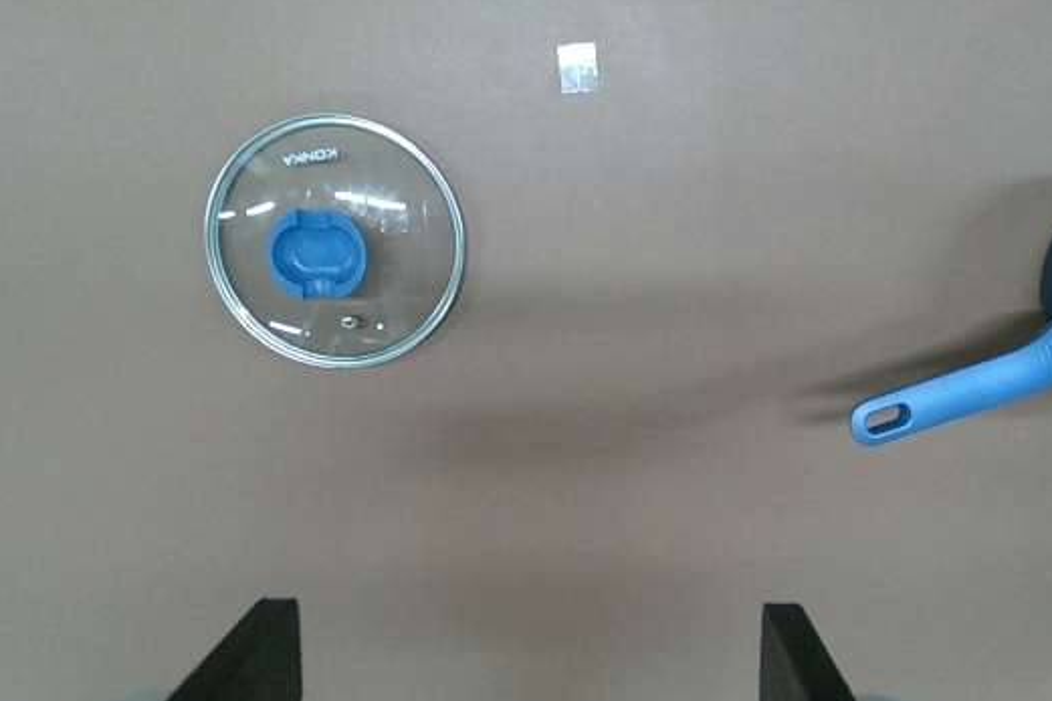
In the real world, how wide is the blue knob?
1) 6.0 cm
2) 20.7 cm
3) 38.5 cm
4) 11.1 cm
1
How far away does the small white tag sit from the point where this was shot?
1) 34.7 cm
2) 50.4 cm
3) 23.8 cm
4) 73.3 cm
2
